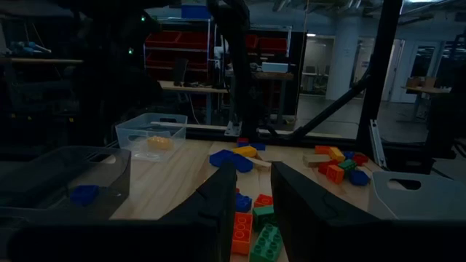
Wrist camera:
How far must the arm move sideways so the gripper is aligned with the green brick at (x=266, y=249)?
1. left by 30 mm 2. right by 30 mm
2
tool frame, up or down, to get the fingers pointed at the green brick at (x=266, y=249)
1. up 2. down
2
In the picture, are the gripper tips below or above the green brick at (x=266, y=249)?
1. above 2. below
1
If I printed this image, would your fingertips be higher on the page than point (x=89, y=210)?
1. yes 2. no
1
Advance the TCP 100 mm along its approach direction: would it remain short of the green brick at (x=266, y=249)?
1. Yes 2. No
1
